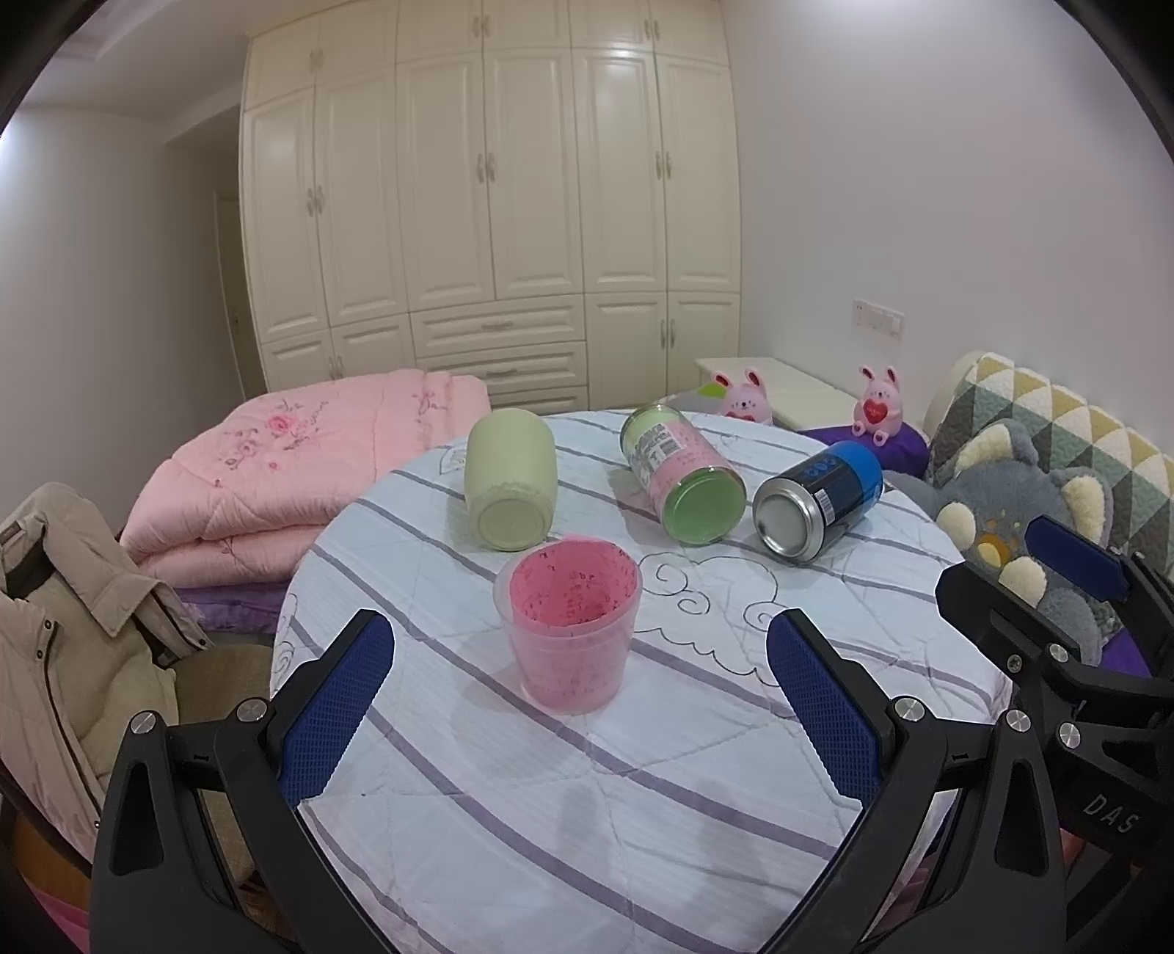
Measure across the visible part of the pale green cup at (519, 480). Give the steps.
Actual size ≈ 6.9 cm
Edges: (464, 480), (557, 480)
Apparent size = 557 - 464 = 93 px
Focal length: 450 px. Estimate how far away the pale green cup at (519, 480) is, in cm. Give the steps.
Depth = focal length * actual size / apparent size = 450 * 6.9 / 93 = 33.4 cm
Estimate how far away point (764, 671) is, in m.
0.218
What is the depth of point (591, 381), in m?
2.125
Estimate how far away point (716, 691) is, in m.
0.209
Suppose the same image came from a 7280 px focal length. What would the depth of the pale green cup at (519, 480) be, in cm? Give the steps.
Depth = focal length * actual size / apparent size = 7280 * 6.9 / 93 = 540.1 cm
